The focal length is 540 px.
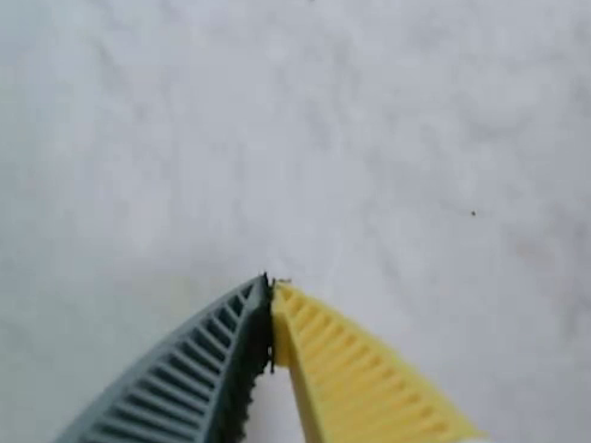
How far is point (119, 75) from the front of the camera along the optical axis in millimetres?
159

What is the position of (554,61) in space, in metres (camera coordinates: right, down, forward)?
(0.074, -0.046, 0.152)

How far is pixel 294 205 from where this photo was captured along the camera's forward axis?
15.0cm

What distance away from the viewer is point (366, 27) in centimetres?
15.8

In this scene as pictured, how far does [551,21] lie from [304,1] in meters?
0.072

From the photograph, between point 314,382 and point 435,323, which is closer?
point 314,382

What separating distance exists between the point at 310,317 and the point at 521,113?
0.283ft

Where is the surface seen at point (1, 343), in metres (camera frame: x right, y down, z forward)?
(-0.078, 0.032, 0.147)

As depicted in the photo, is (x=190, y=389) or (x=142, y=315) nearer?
(x=190, y=389)

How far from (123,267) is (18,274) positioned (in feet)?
0.094

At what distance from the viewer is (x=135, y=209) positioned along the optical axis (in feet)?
0.498

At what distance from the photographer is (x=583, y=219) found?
145 mm

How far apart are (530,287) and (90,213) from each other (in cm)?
12.1

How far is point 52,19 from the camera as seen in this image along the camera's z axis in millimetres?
164

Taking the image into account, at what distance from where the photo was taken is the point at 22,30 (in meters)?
0.163

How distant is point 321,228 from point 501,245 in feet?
0.159

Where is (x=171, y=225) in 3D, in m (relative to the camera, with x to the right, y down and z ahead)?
(-0.034, 0.001, 0.151)

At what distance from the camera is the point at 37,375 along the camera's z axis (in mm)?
146

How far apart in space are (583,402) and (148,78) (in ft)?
0.480

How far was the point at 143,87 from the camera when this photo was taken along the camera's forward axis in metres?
0.158

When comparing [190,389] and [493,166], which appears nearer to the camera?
[190,389]
